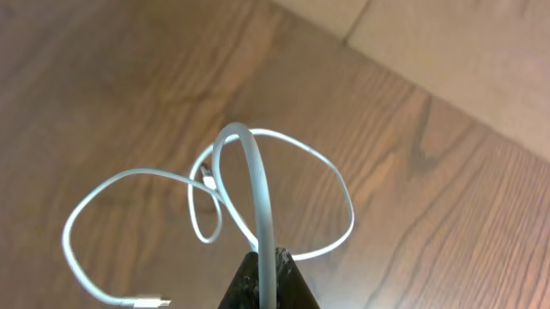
Assess if point (494,213) is at a larger distance from the camera than point (93,233). Reply YES or NO.
Answer: YES
Give me the depth of point (7,135).
Answer: Point (7,135) sits about 0.351 m away.
Quick check: how far is point (374,123) from point (413,38)?
Answer: It comes to 0.099 m.
what is distance of point (413,38) to the camera
Answer: Roughly 0.358 m from the viewpoint.
Check whether the distance from the camera to point (346,170) is below 0.3 m. Reply YES or NO.
Answer: NO
What depth does the camera see point (374,123) at?
Answer: I'd estimate 0.400 m.
From where this photo was taken, how far away is point (209,162)?
Answer: That's 0.368 m.
